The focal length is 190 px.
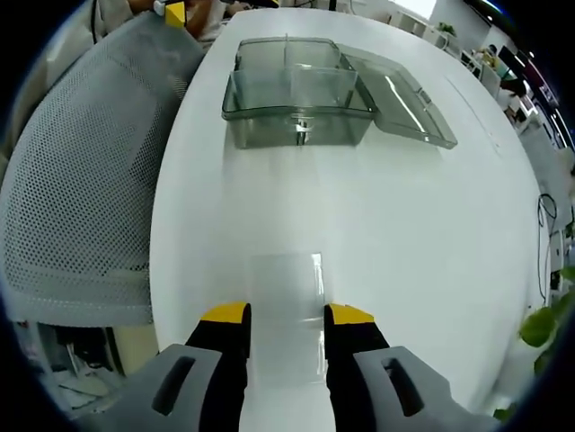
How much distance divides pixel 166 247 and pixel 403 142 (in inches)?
9.81

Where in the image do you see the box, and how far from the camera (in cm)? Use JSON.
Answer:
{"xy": [296, 126], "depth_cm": 12.8}

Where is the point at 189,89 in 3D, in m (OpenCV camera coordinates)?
(-0.135, -0.178, 0.188)

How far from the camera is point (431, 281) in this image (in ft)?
0.409

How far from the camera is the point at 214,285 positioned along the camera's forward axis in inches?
4.87

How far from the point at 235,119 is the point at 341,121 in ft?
0.250

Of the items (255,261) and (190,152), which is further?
(190,152)

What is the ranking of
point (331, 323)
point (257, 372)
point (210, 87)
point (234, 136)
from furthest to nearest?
point (210, 87) > point (234, 136) > point (257, 372) > point (331, 323)

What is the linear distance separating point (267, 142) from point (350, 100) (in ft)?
0.312

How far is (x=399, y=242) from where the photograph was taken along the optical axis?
13.4cm

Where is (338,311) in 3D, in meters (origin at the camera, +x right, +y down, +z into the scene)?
(0.027, 0.049, 0.090)

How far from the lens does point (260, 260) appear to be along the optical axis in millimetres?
130

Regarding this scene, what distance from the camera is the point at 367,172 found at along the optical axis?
0.152 meters

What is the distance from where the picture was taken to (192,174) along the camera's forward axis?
0.488 ft

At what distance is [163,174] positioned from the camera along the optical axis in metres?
0.149

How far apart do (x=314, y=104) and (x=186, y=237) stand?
17.5 centimetres

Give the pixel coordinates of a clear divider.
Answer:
[286, 282]

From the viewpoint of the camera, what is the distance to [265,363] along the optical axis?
0.108 m

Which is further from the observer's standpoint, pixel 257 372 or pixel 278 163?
pixel 278 163
